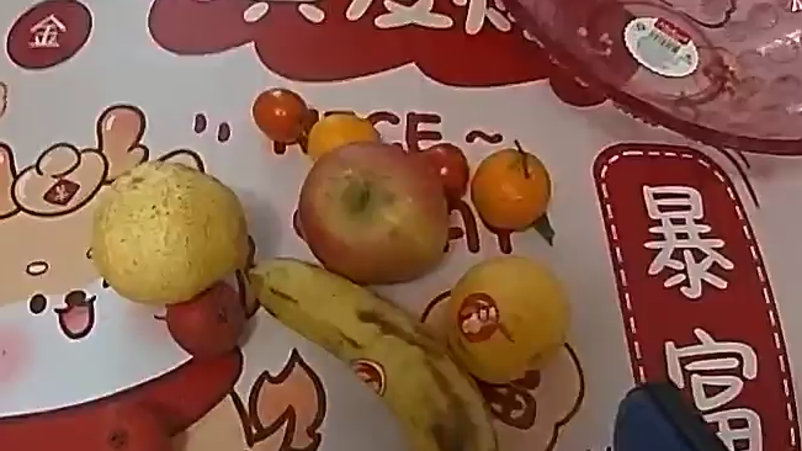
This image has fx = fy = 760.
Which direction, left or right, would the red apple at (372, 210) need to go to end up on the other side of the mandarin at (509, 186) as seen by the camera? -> Right.
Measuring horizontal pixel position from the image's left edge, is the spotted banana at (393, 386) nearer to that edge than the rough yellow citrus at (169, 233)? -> No.
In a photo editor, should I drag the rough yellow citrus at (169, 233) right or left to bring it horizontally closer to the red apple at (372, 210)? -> Right.
